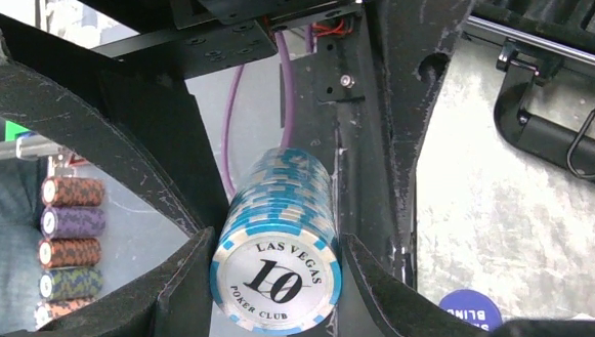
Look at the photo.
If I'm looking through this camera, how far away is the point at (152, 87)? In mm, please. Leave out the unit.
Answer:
138
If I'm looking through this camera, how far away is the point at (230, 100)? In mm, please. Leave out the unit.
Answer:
483
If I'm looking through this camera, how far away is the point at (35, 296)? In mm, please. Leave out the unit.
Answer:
828
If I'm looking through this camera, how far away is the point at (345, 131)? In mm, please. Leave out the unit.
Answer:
403
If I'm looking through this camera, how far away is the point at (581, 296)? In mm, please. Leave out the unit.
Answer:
294
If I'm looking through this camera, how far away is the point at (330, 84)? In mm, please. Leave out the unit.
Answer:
409
